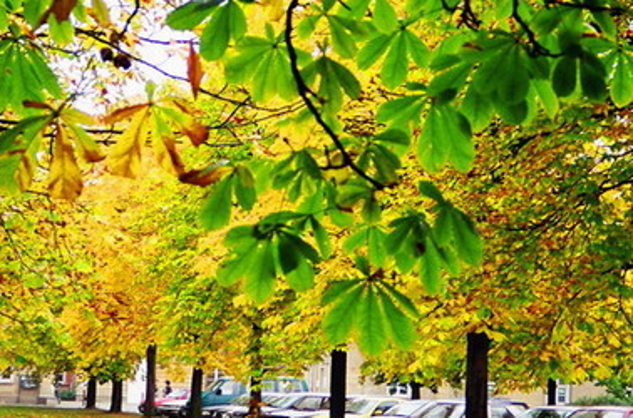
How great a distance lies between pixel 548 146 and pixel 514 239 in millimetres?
1496

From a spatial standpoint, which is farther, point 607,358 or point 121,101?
point 607,358

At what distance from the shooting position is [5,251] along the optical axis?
14226 millimetres

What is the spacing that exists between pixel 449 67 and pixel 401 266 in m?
0.59

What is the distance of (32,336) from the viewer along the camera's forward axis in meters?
17.1

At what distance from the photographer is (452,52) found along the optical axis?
322 centimetres

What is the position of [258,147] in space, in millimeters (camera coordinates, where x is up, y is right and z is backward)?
(300, -284, -5184)

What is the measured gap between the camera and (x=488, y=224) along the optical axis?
14.2 meters

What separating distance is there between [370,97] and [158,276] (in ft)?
53.3

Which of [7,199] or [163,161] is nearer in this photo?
[163,161]

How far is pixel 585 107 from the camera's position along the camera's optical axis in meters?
12.4

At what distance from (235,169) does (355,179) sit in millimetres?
460

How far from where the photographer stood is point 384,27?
3346mm

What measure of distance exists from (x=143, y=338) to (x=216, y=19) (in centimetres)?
3215

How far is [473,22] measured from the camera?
3.72 m

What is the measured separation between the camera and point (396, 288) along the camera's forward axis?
119 inches

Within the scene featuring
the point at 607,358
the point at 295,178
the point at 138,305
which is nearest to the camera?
the point at 295,178

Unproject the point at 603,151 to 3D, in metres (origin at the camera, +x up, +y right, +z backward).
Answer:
(0.77, 3.80, -14.44)

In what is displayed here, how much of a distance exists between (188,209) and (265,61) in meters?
25.6

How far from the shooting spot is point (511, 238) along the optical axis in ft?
46.0

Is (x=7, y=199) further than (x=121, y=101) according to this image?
Yes

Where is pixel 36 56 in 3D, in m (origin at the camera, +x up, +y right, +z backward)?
(0.44, -0.80, -2.95)

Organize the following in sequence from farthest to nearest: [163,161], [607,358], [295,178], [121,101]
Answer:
[607,358] → [121,101] → [295,178] → [163,161]
